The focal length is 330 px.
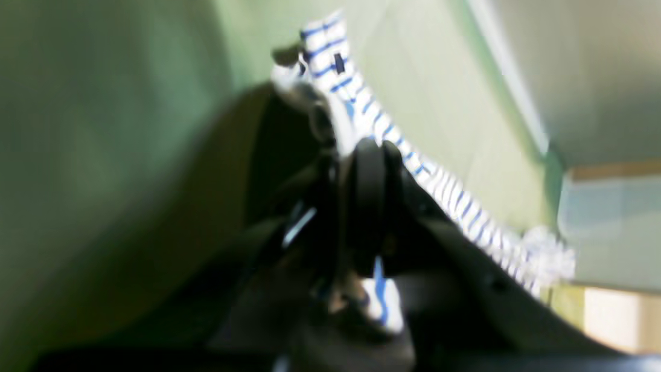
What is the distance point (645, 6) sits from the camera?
45.3cm

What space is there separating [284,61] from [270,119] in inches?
2.31

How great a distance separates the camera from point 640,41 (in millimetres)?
491

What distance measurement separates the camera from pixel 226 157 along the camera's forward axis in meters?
0.259

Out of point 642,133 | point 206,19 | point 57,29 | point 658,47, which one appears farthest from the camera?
point 642,133

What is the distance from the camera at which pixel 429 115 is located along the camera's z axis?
16.52 inches

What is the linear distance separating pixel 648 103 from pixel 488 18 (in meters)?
0.341

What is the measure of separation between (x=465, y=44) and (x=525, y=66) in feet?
0.711

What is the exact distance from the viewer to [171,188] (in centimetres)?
23.4

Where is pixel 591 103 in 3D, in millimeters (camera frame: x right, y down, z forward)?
(519, -164, 610)

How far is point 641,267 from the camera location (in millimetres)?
610

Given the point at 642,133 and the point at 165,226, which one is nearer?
the point at 165,226

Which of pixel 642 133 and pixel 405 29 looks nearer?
pixel 405 29

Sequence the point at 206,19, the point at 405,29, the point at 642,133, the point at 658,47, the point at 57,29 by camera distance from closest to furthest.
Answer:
the point at 57,29 → the point at 206,19 → the point at 405,29 → the point at 658,47 → the point at 642,133

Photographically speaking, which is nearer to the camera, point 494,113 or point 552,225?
point 494,113

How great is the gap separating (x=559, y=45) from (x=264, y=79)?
0.571 meters

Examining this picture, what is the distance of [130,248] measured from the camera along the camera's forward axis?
0.716 feet

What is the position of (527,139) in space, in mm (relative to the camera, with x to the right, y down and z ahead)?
(378, -89, 601)

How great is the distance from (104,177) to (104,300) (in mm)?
75

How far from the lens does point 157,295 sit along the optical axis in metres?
0.223

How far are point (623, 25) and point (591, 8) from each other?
0.059 meters

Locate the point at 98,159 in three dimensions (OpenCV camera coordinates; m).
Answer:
(-0.143, -0.017, 0.212)

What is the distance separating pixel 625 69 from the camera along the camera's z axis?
1.749ft
